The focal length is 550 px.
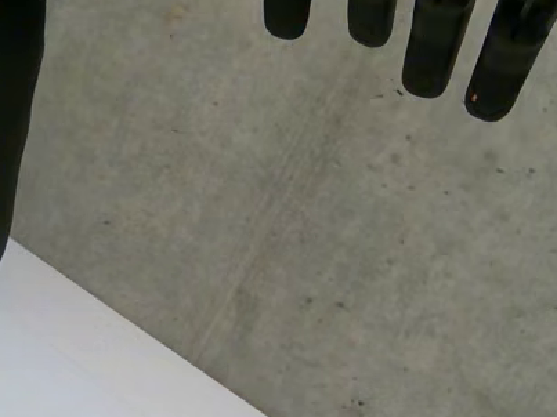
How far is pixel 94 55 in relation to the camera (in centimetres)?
79.9

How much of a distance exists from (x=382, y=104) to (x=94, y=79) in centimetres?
42.0

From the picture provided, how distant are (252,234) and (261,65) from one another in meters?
0.220

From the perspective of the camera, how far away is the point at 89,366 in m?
0.560

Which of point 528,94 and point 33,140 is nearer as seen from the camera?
point 528,94

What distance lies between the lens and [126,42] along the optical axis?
2.572ft

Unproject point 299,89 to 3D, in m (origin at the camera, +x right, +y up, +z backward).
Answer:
(0.026, 0.151, -0.697)

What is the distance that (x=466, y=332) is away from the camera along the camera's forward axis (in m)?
0.610

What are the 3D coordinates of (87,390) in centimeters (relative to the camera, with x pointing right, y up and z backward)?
(-18.4, -17.6, -51.4)

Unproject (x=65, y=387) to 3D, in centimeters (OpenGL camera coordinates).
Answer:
(-20.1, -16.9, -50.2)

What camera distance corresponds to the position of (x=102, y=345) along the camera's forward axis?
625 mm

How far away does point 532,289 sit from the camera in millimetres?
593

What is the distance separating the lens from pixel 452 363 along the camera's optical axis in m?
0.611

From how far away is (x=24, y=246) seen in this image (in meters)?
0.810

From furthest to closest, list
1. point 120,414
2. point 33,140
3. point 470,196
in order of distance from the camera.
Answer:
1. point 33,140
2. point 470,196
3. point 120,414

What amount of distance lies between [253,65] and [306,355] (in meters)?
0.378

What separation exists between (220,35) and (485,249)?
17.14 inches

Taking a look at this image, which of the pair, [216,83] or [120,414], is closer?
[120,414]

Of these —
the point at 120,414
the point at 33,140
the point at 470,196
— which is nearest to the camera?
the point at 120,414

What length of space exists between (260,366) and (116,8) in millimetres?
546

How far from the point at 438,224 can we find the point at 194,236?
31.2 cm

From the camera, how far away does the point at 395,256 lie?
0.642 m

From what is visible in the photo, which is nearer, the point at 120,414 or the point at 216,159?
the point at 120,414
